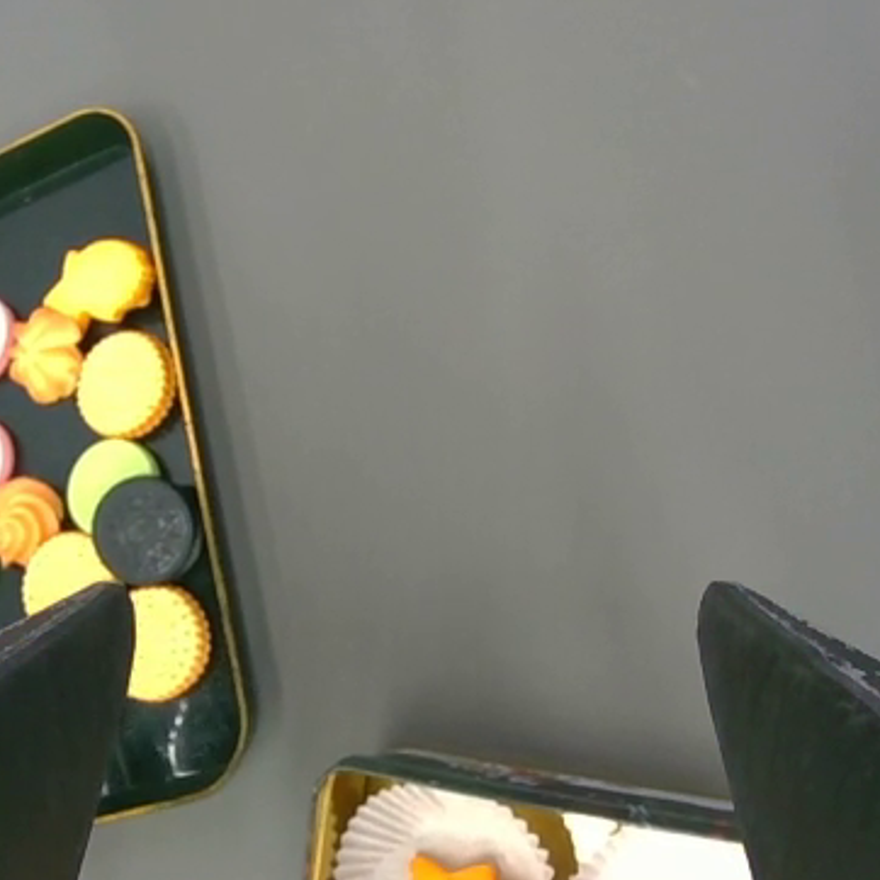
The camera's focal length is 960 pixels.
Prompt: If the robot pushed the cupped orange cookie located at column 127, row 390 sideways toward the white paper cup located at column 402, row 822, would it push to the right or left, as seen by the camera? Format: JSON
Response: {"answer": "right"}

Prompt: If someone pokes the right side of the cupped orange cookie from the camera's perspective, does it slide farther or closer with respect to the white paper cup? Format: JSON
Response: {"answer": "farther"}

